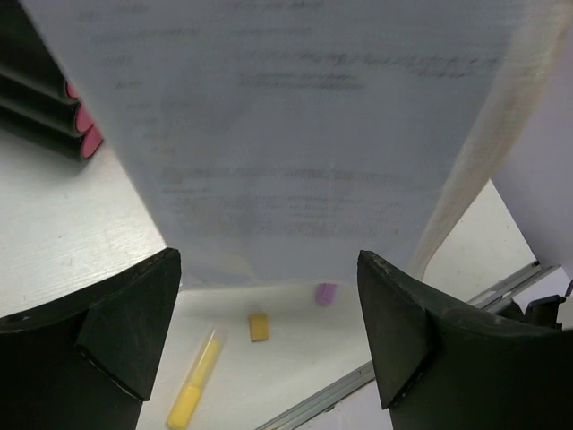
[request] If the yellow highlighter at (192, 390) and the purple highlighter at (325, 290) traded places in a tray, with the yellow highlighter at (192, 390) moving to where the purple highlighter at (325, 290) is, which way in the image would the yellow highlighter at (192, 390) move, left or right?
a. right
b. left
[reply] a. right
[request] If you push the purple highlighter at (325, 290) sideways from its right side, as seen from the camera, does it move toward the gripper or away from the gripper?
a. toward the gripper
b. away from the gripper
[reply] a. toward the gripper
